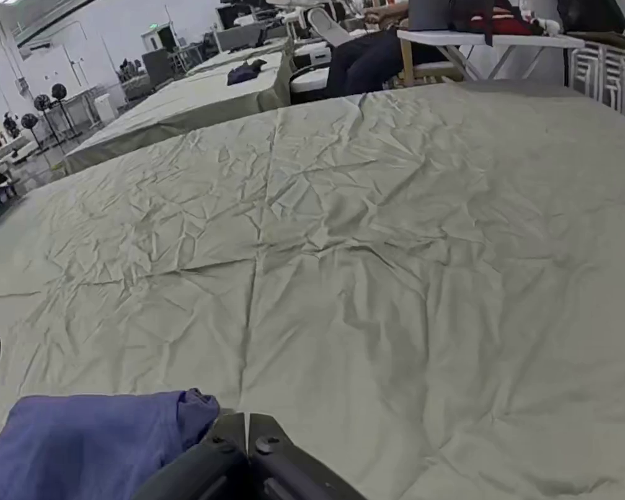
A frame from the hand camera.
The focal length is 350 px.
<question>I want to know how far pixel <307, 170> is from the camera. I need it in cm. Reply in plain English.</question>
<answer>The depth is 63.3cm.</answer>
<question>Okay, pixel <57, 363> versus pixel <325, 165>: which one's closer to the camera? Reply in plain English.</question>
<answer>Pixel <57, 363> is closer.</answer>
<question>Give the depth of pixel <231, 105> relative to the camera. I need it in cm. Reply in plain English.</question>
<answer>Approximately 140.1cm.</answer>
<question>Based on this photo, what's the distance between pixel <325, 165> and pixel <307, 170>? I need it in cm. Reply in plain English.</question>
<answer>About 3.4cm.</answer>
